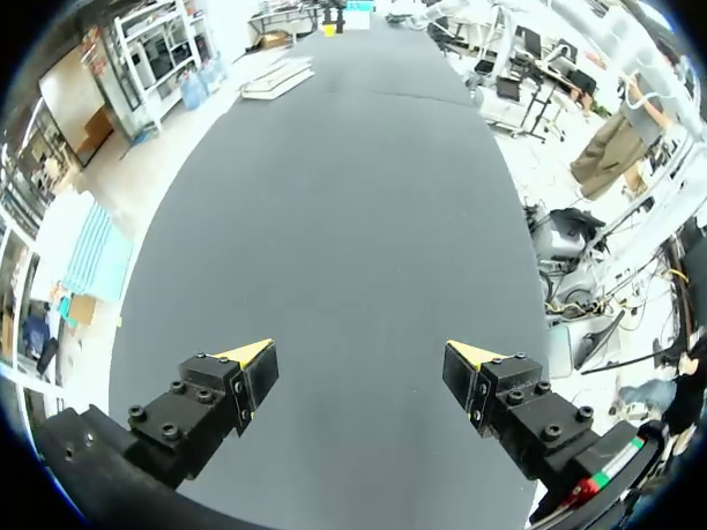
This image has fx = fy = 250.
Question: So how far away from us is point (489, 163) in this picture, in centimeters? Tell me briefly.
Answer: The camera is separated from point (489, 163) by 39.3 cm.

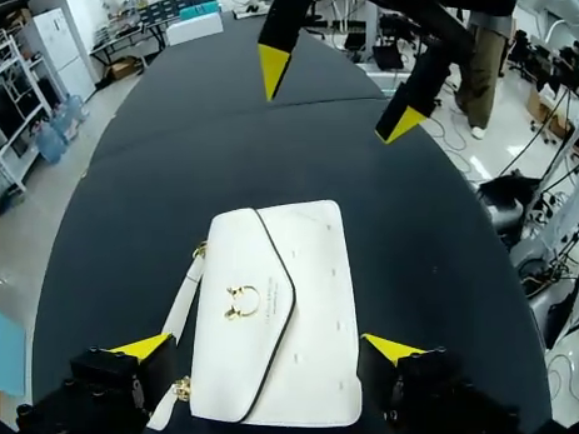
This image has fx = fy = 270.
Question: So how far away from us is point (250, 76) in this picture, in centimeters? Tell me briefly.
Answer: The camera is separated from point (250, 76) by 63.2 cm.

